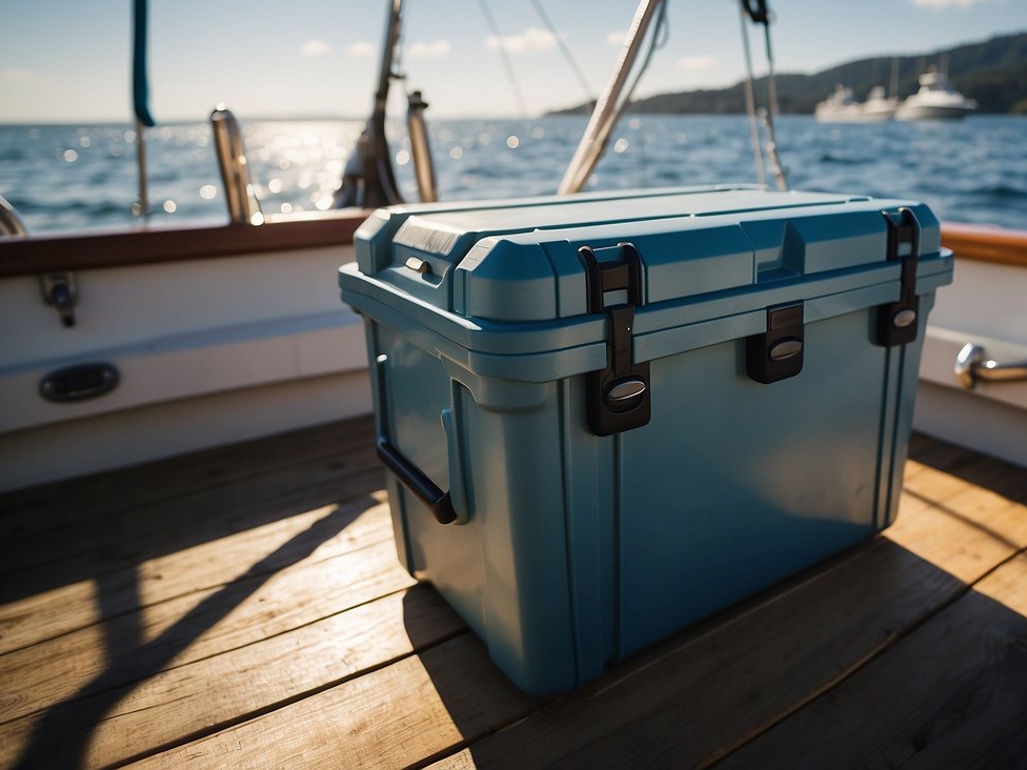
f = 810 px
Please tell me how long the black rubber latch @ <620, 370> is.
around 16.5 centimeters
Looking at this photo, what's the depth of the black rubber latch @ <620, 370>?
around 72.6 centimeters
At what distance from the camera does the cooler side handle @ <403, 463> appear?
around 91.2 centimeters
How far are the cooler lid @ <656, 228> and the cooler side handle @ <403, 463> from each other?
around 39.6 centimeters
